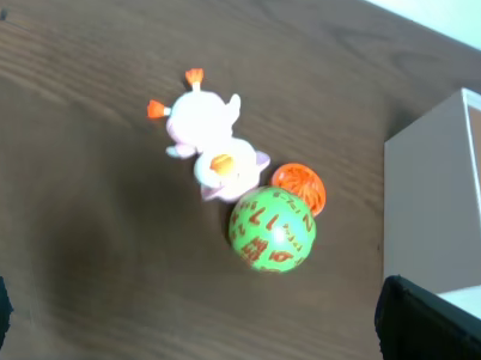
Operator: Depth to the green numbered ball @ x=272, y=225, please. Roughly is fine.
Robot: 27 centimeters
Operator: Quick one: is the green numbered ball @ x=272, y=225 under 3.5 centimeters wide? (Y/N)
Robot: N
